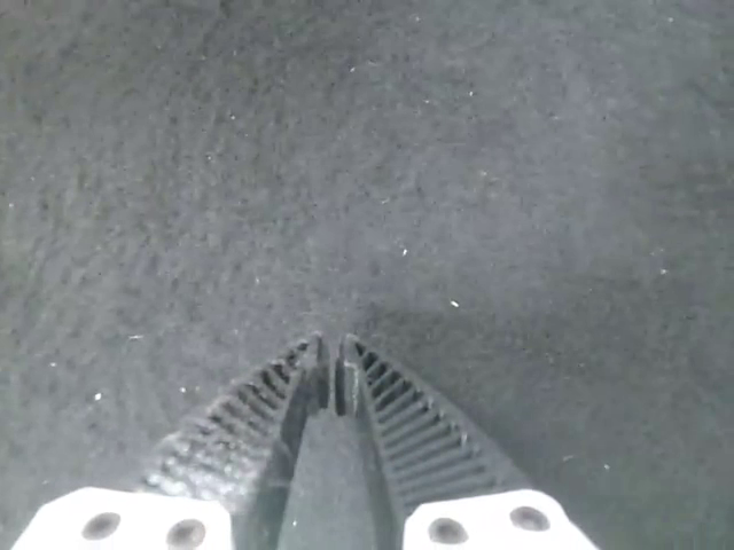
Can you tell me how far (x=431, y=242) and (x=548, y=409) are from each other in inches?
2.01

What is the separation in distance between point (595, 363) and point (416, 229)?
56mm

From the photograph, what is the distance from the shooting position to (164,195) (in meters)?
0.148

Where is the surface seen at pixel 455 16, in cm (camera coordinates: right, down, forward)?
(2.6, -6.8, 14.1)

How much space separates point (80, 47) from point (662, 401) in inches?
7.33

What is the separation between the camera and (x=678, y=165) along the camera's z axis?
13.1 centimetres

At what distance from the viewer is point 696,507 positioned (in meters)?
0.124

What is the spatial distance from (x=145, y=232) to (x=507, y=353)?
10.4 centimetres

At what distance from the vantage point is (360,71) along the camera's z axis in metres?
0.143

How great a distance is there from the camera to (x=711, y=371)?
0.414 feet

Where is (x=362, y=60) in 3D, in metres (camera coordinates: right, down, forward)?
(0.001, -0.057, 0.144)

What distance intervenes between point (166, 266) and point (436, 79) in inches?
3.55

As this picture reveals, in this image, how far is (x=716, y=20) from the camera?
0.436ft

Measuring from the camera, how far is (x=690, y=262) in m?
0.129

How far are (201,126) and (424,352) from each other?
8.9 cm

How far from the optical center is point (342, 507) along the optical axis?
0.135 m

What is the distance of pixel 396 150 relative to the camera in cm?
14.0

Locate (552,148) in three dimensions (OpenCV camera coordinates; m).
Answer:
(0.050, -0.031, 0.136)
